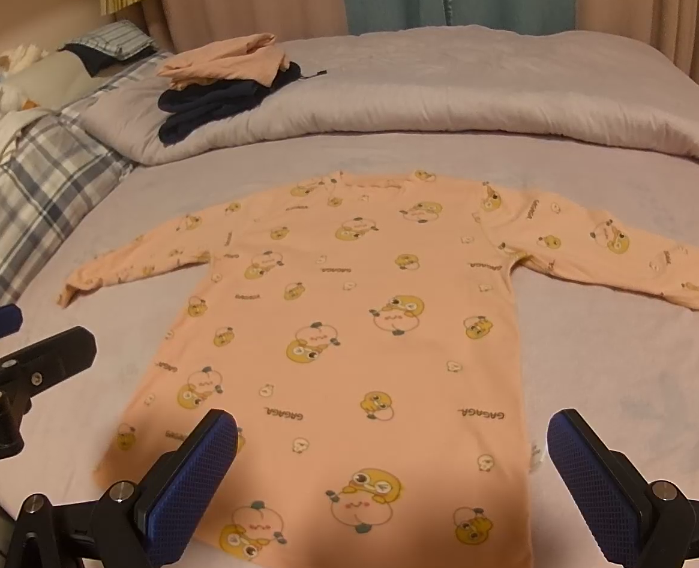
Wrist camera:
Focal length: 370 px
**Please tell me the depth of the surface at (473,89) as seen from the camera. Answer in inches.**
It's about 20.9 in away.

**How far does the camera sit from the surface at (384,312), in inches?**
12.8 in, roughly.

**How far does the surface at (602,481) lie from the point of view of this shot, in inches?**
About 2.5 in.

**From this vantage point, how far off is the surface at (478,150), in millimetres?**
That's 513 mm.

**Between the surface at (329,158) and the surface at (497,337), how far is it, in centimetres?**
I get 42.2 cm.

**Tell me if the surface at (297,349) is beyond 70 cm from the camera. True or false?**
False.

